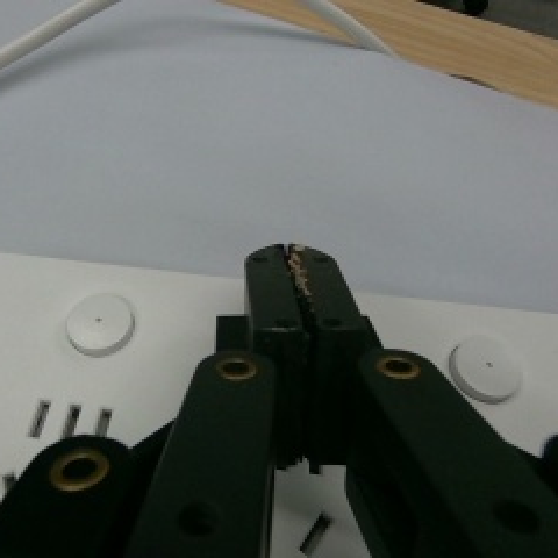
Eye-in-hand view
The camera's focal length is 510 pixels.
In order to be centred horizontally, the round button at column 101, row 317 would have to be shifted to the right.
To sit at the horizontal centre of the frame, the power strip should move right.
